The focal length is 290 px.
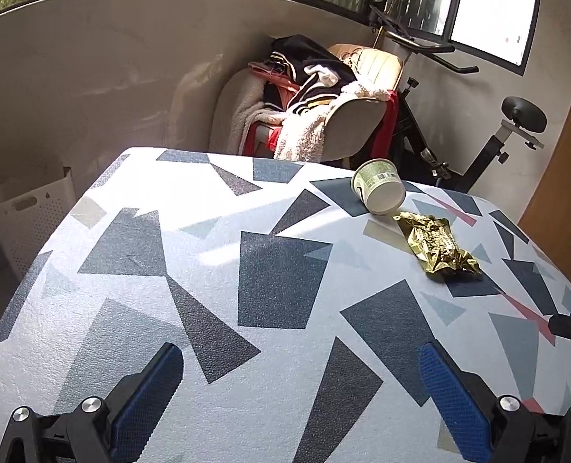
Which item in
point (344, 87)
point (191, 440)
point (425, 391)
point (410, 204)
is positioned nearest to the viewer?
point (191, 440)

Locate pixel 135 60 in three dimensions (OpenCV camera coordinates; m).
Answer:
(-0.542, -0.631, 0.827)

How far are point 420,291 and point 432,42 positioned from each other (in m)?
1.566

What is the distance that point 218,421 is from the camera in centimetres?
17.9

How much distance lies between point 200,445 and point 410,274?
1.024 feet

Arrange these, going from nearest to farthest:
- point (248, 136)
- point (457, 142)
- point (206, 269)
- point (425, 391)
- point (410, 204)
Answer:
point (425, 391), point (206, 269), point (410, 204), point (248, 136), point (457, 142)

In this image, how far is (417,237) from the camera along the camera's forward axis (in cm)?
40.2

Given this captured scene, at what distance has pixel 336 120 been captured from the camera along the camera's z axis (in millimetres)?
847

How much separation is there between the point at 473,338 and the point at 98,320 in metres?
0.404

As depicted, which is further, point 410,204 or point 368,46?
point 368,46

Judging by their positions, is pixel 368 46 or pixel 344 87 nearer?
pixel 344 87

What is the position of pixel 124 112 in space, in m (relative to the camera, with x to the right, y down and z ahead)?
(-0.604, -0.460, 0.917)

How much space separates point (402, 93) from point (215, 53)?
0.836 meters

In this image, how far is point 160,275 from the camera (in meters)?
0.290

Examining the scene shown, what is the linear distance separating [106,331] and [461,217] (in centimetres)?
62.4

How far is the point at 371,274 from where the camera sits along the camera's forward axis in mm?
343

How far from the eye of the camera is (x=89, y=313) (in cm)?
23.1

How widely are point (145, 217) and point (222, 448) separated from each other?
304 mm

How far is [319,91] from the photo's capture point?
928 mm

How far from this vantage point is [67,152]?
2.733 ft

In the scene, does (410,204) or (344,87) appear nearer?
(410,204)

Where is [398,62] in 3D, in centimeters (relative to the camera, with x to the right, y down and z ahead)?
(45.2, -71.5, 100.0)

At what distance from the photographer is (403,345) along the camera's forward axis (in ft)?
0.849
